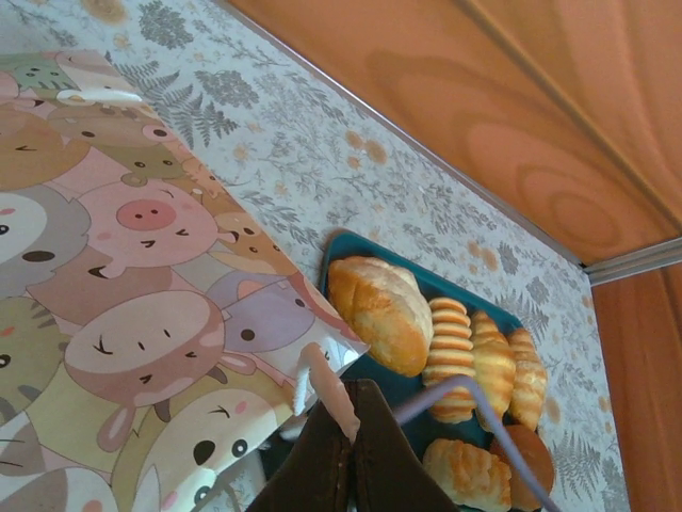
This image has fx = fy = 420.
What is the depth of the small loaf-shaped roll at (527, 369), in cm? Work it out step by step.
Real size ≈ 13.4 cm
Endpoints: (526, 330), (529, 427)
Size in the image = sqrt((529 - 526)^2 + (427 - 330)^2) = 97 px
Distance from the camera = focal length * real size / size in the image = 420 * 13.4 / 97 = 58.0 cm
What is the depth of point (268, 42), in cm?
53.8
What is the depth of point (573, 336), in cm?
76.2
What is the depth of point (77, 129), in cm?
24.5
